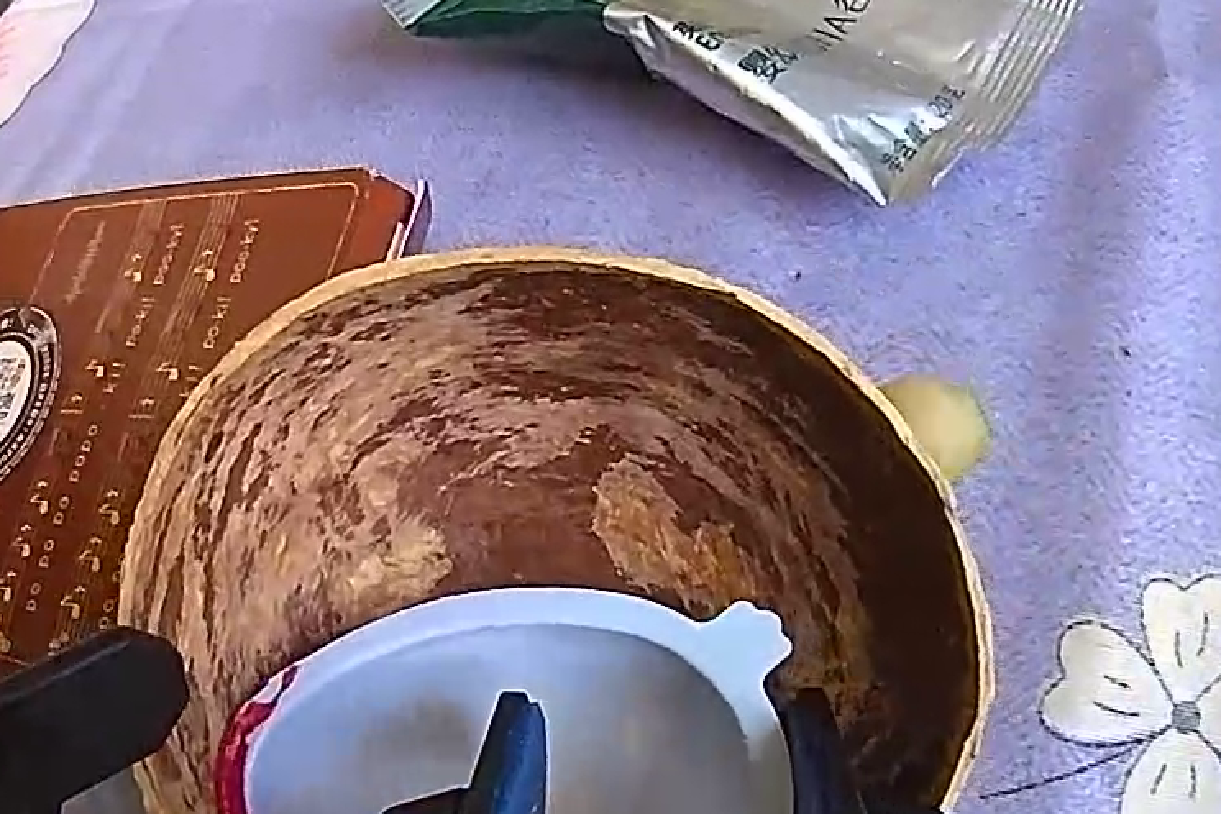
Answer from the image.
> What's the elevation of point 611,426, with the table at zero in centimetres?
2.3 centimetres.
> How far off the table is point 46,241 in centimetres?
2.3 centimetres.
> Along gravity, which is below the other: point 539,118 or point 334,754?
Point 539,118.
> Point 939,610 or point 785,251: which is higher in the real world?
Point 939,610.
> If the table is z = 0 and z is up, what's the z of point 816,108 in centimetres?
1.5 centimetres.
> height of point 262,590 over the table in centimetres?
3.2 centimetres.
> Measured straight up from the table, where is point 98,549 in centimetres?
2.2 centimetres.
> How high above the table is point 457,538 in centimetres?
1.8 centimetres.
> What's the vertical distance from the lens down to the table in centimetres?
13.8 centimetres.
